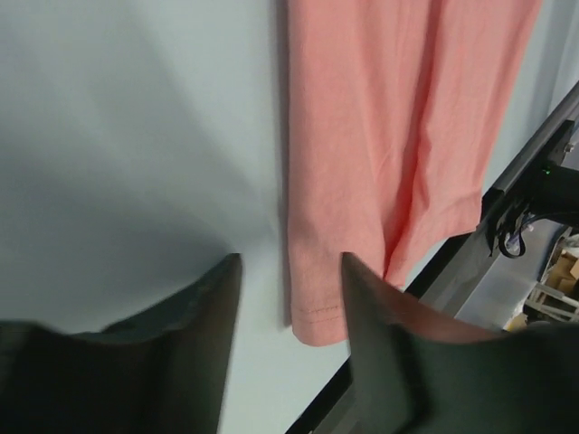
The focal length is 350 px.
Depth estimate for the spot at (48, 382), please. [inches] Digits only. 1.6
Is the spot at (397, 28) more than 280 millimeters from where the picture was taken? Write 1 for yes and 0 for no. 0
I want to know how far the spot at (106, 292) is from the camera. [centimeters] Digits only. 11.5
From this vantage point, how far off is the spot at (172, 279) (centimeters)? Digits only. 13.1
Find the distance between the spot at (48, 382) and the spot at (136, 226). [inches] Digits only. 3.0
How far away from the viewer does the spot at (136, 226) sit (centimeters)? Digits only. 11.2
